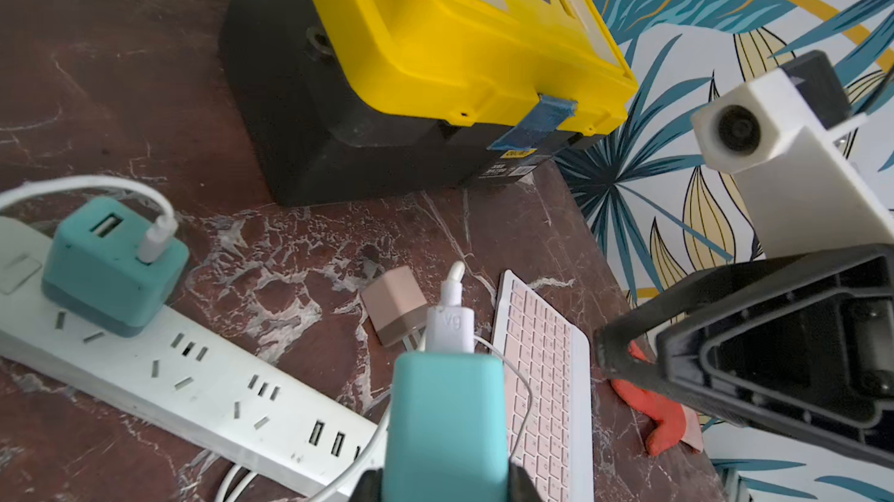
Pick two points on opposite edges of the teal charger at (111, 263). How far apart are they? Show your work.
Real size ≈ 4.9 cm
Endpoints: (80, 315), (141, 216)
Size in the image = sqrt((141 - 80)^2 + (315 - 216)^2) = 116 px
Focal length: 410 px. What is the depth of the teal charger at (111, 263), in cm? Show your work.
Distance from the camera = focal length * real size / size in the image = 410 * 4.9 / 116 = 17.3 cm
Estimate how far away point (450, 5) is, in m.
0.19
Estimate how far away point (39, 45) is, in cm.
23.9
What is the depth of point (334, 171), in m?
0.27
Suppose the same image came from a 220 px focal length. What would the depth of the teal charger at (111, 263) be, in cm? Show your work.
Distance from the camera = focal length * real size / size in the image = 220 * 4.9 / 116 = 9.3 cm
